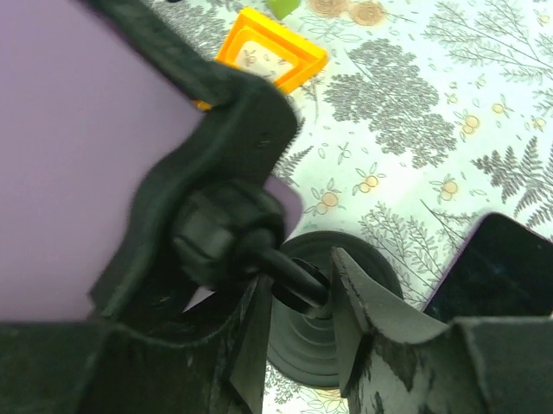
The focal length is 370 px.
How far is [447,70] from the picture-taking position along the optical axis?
1.015 feet

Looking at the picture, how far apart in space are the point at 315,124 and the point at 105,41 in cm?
26.3

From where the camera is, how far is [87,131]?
0.252 feet

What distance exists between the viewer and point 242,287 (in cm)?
10.1

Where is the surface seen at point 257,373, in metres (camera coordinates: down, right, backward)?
(0.042, -0.005, -0.094)

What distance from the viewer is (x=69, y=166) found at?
0.078 metres

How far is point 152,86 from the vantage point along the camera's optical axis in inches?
3.18

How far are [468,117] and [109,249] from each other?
0.295 m

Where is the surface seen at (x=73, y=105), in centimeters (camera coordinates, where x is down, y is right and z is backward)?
(-1.9, -3.7, -7.2)

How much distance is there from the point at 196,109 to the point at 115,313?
51 millimetres

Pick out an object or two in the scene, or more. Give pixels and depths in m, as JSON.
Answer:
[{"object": "phone stand", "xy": [301, 341], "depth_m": 0.260}]

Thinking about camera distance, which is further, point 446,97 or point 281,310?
point 446,97

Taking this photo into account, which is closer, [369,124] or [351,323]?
[351,323]

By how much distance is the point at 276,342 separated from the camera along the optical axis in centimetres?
26.4

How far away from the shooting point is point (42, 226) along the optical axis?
0.081m

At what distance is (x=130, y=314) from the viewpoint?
0.296 feet

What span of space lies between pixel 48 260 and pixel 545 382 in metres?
0.090

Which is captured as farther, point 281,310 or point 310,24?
point 310,24
